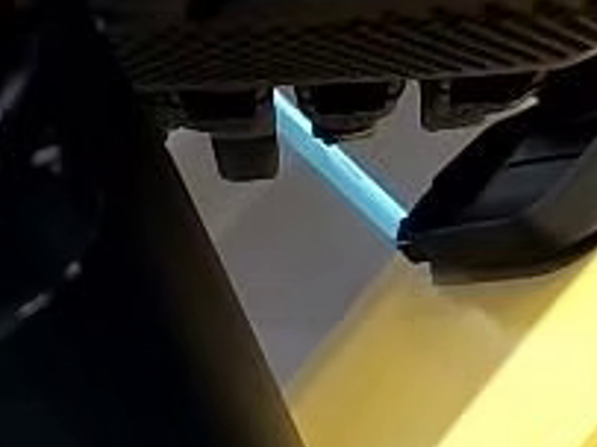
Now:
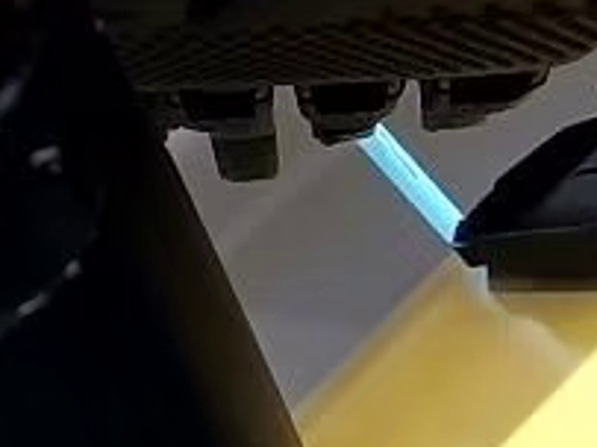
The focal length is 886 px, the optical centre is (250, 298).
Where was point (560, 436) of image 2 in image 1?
[504, 415]
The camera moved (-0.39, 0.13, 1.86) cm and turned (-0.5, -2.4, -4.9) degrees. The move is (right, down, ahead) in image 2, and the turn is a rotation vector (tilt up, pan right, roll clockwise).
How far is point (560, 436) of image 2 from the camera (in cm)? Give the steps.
Match in image 1: (504, 415)
Lens distortion: small
With the camera's turn undone = (504, 415) rotated by (0.5, 2.4, 4.9) degrees = (534, 432)
Disparity in x = 534 − 560 = -26 px
Pixels from centre = 534 − 250 = 284 px
Depth = (focal length × move right − pixels from centre × move ahead) / disparity = (886 × (-0.39) − 284 × 1.86) / (-26) = (-345.54 − 528.24) / (-26) = -873.78 / (-26) = 33.6 cm
